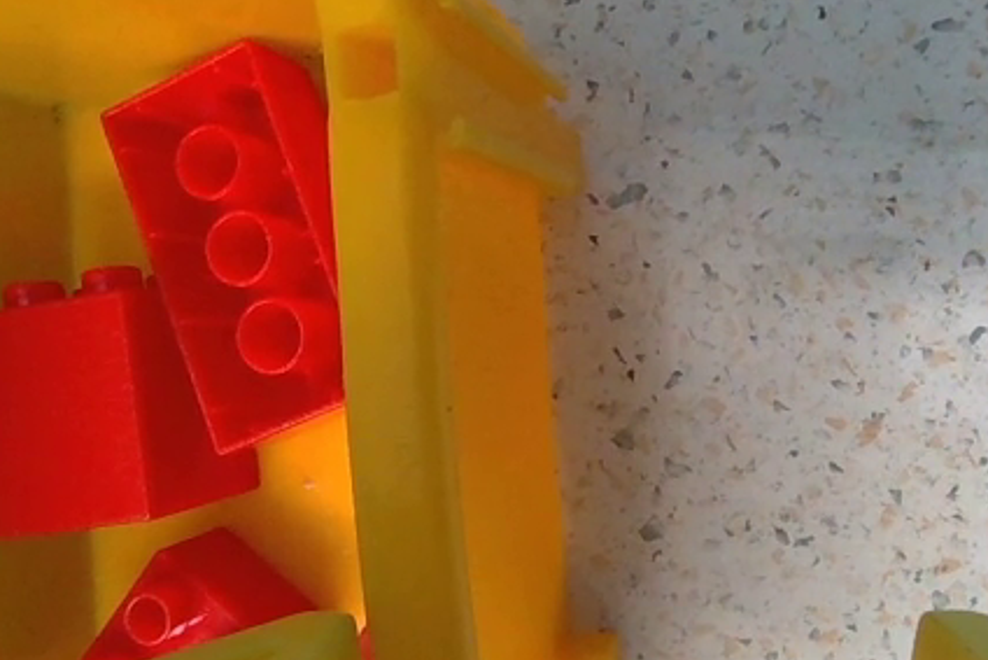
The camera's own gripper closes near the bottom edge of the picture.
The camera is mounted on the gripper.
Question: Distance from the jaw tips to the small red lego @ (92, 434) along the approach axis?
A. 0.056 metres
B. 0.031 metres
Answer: A.

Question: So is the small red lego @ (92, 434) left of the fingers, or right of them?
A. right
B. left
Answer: B.

